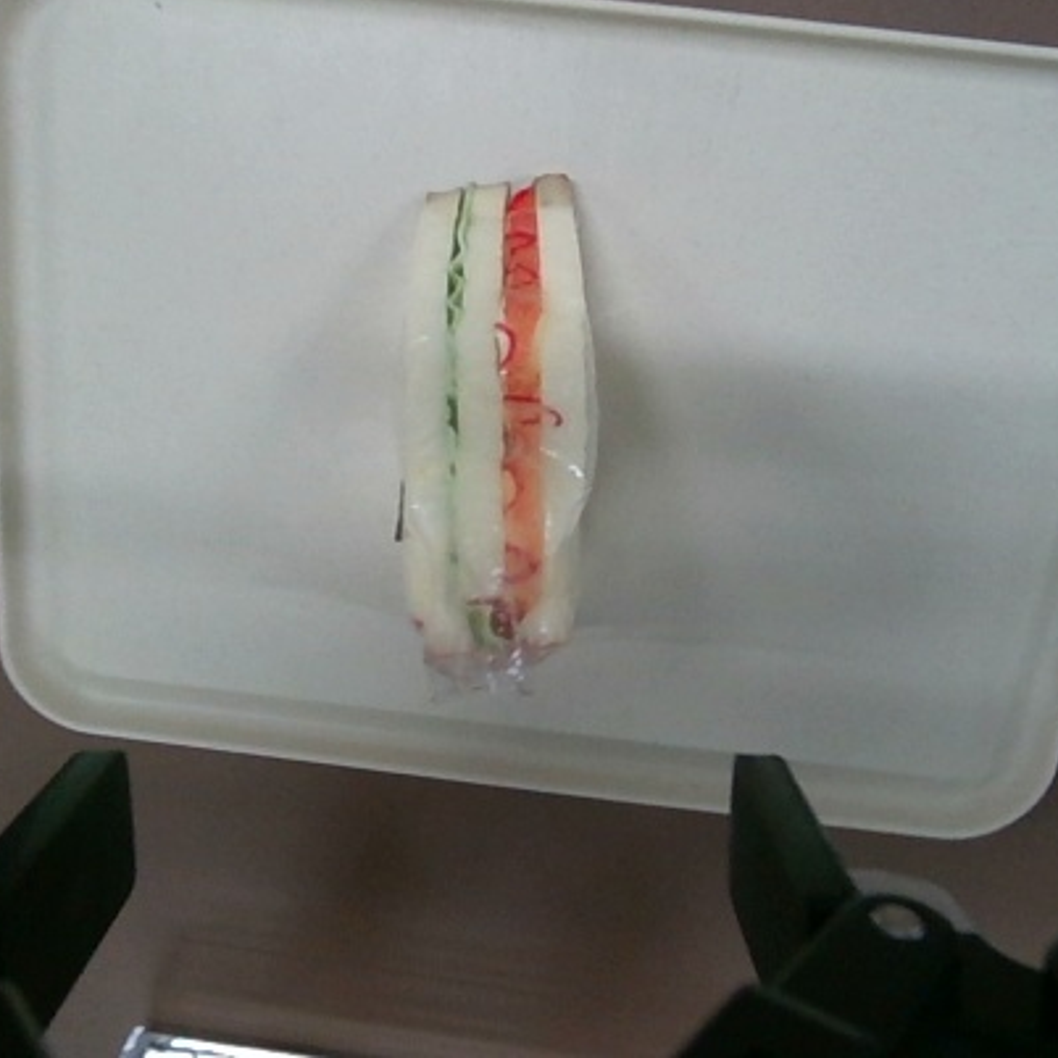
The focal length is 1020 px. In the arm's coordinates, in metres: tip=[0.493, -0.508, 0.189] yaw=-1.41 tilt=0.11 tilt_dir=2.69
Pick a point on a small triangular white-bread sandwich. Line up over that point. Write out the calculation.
Small triangular white-bread sandwich: pixel (496, 427)
Going straight down, the gripper lands at: (496, 516)
Error right in the picture ≈ 0.000 m
Error up in the picture ≈ 0.025 m
Picture right, in the arm's axes = (cos(yaw), sin(yaw)) = (cos(-1.41), sin(-1.41)) = (0.160, -0.987)
Picture up, in the arm's axes = (-sin(yaw), cos(yaw)) = (0.987, 0.160)
Move = error right · picture right + error up · picture up = 0.000 · (0.160, -0.987) + 0.025 · (0.987, 0.160) = (0.025, 0.004) m
New position = tip + move = (0.493, -0.508) + (0.025, 0.004) = (0.518, -0.504) m
Distance to move = √(0.025² + 0.004²) = 0.025 m
Lined up to begin with (within 0.02 m)? 0.025 ≥ 0.02, so no
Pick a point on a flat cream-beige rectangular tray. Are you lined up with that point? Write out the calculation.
Flat cream-beige rectangular tray: pixel (880, 372)
Going straight down, the gripper lands at: (496, 516)
Error right in the picture ≈ 0.118 m
Error up in the picture ≈ 0.029 m
Picture right, in the arm's axes = (cos(yaw), sin(yaw)) = (cos(-1.41), sin(-1.41)) = (0.160, -0.987)
Picture up, in the arm's axes = (-sin(yaw), cos(yaw)) = (0.987, 0.160)
Move = error right · picture right + error up · picture up = 0.118 · (0.160, -0.987) + 0.029 · (0.987, 0.160) = (0.048, -0.112) m
New position = tip + move = (0.493, -0.508) + (0.048, -0.112) = (0.541, -0.620) m
Distance to move = √(0.048² + (-0.112)²) = 0.122 m
Lined up (within 0.02 m)? 0.122 ≥ 0.02, so no
